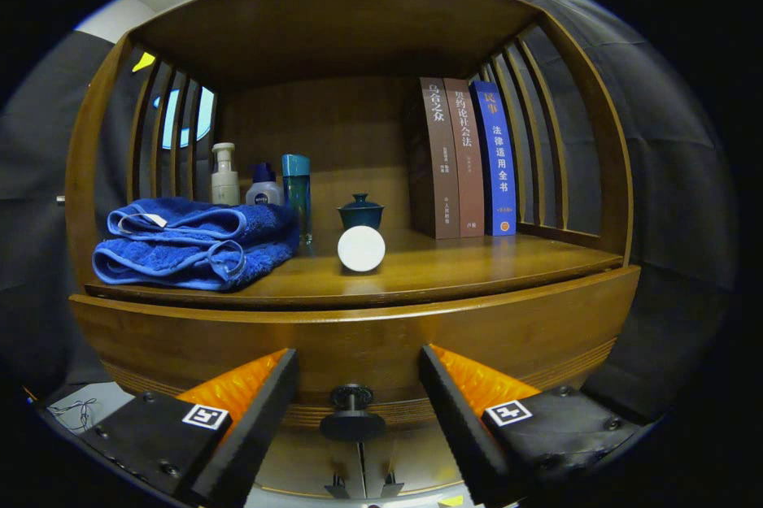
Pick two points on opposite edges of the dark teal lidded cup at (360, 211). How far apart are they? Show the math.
Physical span ~ 6.4 cm
Edge pixels: (338, 212), (382, 211)
Apparent span = sqrt((382 - 338)**2 + (212 - 211)**2) = 44 px
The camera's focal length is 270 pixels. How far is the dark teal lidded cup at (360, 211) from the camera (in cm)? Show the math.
Depth = focal length * physical span / apparent span = 270 * 6.4 / 44 = 39.3 cm
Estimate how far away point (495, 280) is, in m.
0.160
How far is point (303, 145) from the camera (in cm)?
46.9
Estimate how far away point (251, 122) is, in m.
0.454
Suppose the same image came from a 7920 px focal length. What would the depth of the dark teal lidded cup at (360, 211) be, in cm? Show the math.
Depth = focal length * physical span / apparent span = 7920 * 6.4 / 44 = 1152.0 cm
